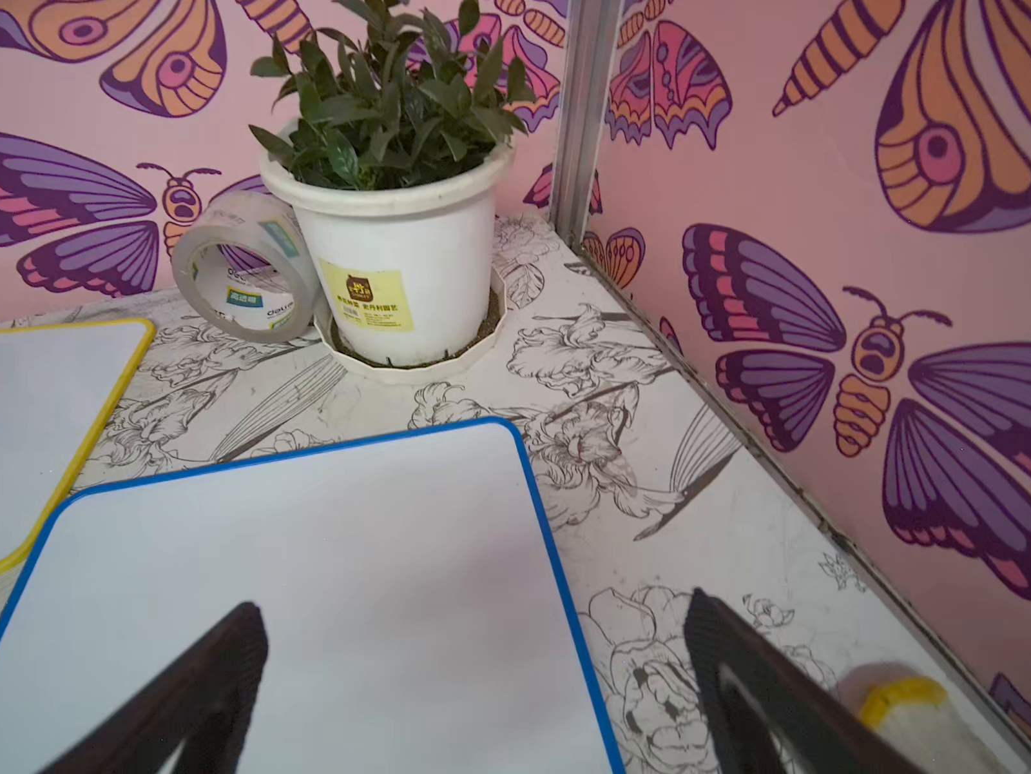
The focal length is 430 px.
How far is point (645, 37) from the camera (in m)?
0.37
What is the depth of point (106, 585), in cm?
24.5
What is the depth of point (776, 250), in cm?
29.8
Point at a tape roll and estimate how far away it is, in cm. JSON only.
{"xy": [258, 235], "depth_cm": 30.9}
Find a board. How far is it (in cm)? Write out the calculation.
Location: (386, 546)
Endpoints: (11, 596), (569, 596)
Size in pixels = 569 − 11 = 558 px
Physical size ≈ 31.0 cm
Distance = focal length × physical size ÷ size in pixels = 430 × 31.0 ÷ 558 = 23.9 cm
